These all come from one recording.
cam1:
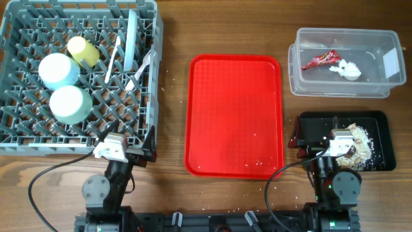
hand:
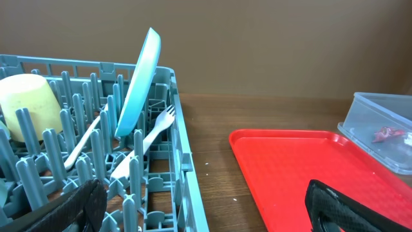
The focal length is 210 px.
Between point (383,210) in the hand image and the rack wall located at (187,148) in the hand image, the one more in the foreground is the rack wall located at (187,148) in the hand image.
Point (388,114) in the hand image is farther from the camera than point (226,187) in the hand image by 104 millimeters.
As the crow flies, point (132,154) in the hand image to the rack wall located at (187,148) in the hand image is 114 millimeters.
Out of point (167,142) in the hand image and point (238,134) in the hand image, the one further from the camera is point (238,134) in the hand image.
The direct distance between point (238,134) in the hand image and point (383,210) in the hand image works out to 270 millimeters.
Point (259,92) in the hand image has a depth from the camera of 692 millimeters.
